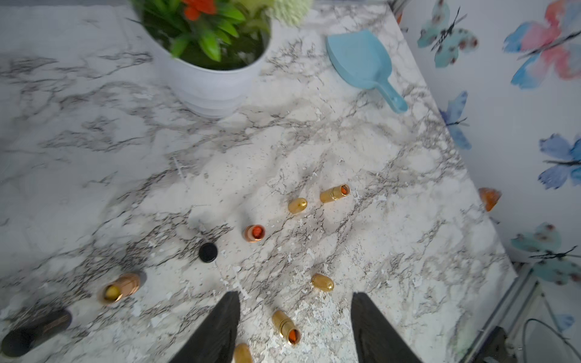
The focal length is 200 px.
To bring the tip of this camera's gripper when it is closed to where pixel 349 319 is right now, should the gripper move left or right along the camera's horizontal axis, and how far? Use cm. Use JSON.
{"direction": "right", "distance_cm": 8.5}

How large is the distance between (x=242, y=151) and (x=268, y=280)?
0.568 ft

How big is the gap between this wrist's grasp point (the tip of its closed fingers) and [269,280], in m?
0.196

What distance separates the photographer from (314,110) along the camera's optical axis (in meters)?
0.363

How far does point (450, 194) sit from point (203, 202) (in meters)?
0.513

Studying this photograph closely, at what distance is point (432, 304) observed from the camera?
0.374m

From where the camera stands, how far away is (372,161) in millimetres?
391

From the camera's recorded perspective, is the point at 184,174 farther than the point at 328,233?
No

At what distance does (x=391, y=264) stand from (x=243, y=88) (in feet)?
1.154

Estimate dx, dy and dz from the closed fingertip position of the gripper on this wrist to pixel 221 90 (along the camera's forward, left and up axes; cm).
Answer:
(11.9, 7.6, 14.3)

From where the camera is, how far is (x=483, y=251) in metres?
0.464

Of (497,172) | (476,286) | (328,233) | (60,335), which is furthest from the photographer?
(497,172)

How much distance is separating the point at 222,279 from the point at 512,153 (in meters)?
0.663

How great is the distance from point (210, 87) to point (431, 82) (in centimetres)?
60.3

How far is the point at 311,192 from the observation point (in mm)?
327

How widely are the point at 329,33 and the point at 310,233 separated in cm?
38.1

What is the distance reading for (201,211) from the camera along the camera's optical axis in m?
0.261

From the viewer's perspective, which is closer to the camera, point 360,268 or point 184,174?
point 184,174

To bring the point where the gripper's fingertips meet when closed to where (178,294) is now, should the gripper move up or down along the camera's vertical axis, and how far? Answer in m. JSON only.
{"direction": "down", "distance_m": 0.067}

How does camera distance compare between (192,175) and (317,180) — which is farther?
(317,180)

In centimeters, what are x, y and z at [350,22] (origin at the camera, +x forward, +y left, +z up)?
(45.1, -12.7, 33.8)

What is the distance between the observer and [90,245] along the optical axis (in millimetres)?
215

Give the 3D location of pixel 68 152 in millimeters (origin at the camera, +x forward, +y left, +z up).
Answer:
(224, 248, 34)

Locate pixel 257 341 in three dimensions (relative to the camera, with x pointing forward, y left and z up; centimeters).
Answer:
(25.5, 4.4, -18.4)

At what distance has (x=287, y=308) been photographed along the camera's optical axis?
10.90 inches

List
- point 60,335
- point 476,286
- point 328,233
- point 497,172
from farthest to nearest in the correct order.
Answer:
point 497,172, point 476,286, point 328,233, point 60,335

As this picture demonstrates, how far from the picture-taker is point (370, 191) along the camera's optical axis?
0.375 m
